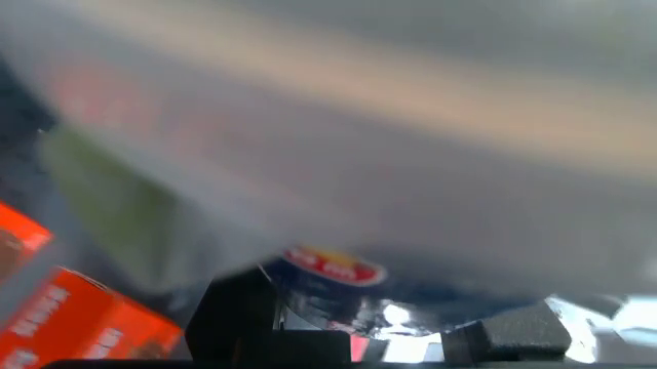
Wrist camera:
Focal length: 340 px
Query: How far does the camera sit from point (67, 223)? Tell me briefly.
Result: Looking through the camera, point (67, 223) is about 274 millimetres away.
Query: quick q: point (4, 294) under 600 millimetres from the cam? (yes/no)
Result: yes
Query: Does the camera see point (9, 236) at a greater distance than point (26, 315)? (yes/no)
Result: yes
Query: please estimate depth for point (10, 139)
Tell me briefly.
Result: From the lens, point (10, 139) is about 256 millimetres away.
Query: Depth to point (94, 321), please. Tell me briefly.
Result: Point (94, 321) has a depth from the camera of 156 millimetres.
